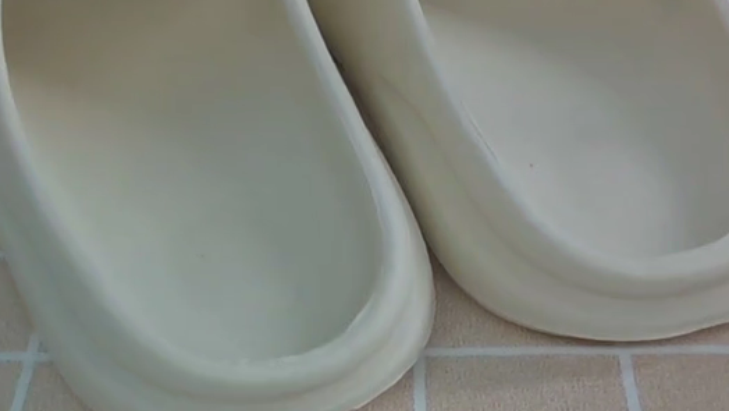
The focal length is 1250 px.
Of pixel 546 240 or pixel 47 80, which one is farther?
pixel 47 80

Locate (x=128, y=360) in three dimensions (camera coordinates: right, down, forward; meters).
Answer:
(-0.051, 0.033, 0.267)

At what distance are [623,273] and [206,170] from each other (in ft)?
0.369

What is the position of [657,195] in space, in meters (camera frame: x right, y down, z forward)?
(0.070, -0.002, 0.313)

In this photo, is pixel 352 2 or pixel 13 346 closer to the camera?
pixel 13 346

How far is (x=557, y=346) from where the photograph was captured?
0.303 m

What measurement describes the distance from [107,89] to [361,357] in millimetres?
138

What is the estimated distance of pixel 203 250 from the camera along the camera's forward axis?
30.6 centimetres

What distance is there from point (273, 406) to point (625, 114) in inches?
5.13

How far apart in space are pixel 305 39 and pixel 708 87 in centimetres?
10.3

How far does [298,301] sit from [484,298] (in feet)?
0.152

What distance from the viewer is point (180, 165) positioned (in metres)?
0.334

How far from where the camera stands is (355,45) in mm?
358

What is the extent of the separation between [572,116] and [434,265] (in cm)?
5.5

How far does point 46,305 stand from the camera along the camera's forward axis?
291 millimetres

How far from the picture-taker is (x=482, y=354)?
301 mm

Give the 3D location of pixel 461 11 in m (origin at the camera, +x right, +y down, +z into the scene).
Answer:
(0.028, -0.057, 0.383)

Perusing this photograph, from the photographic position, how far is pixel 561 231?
0.287 m

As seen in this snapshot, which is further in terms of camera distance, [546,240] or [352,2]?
[352,2]

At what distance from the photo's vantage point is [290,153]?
1.058 feet

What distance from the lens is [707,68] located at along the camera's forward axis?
0.335 metres
